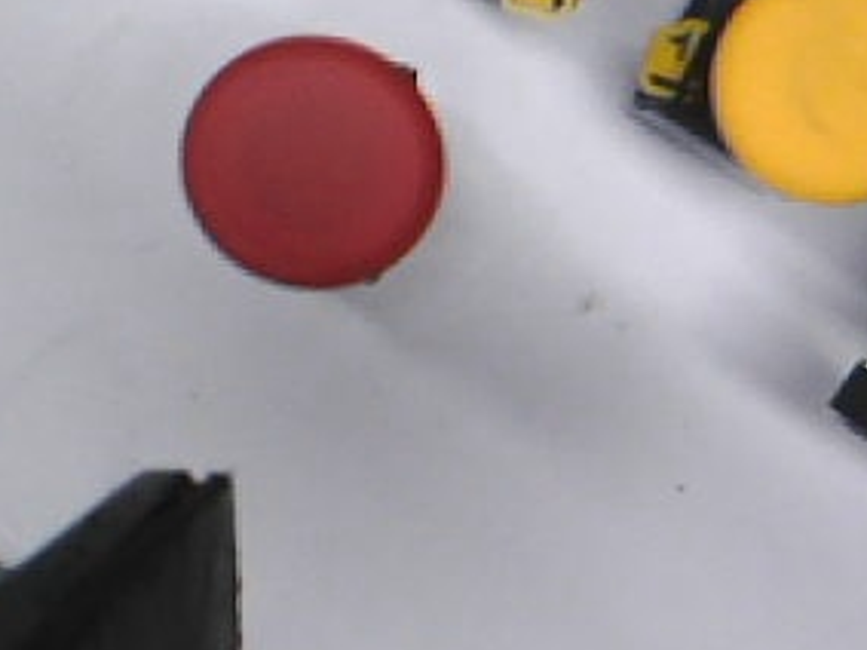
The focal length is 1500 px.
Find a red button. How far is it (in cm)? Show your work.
Pixel: (314, 157)
Edge pixels: (185, 162), (442, 162)
Size in pixels = 442 − 185 = 257 px
Physical size ≈ 3.7 cm
Depth = focal length × physical size ÷ size in pixels = 1500 × 3.7 ÷ 257 = 21.6 cm
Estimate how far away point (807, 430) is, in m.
0.314
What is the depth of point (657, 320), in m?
0.307
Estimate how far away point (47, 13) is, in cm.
28.6
